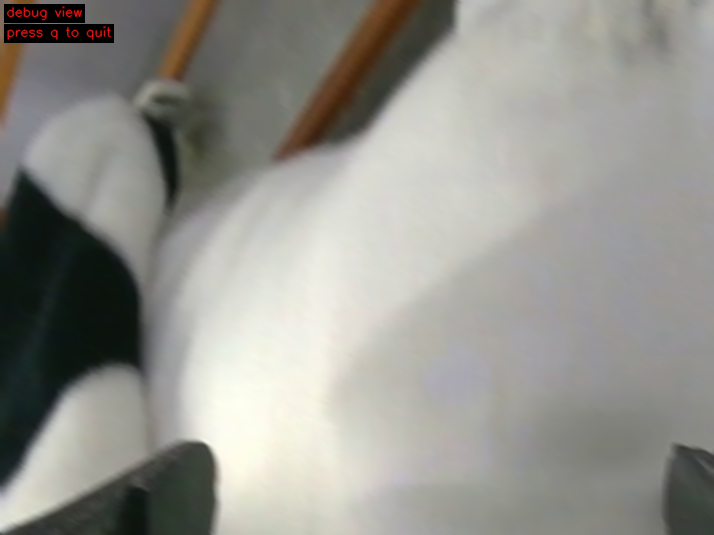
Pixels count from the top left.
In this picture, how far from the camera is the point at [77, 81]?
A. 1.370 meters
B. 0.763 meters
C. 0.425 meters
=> B
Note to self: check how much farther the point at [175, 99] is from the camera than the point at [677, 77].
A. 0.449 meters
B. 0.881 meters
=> A
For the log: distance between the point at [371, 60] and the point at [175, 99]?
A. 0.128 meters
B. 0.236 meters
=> B
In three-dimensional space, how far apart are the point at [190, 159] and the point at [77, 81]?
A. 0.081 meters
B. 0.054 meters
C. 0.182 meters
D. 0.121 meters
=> C
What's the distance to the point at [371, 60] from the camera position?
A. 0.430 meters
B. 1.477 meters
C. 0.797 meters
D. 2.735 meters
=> A
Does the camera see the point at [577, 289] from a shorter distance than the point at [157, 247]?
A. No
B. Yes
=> B
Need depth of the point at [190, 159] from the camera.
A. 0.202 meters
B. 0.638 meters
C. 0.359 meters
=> B
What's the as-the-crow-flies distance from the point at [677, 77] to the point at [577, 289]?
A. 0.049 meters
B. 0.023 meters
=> A
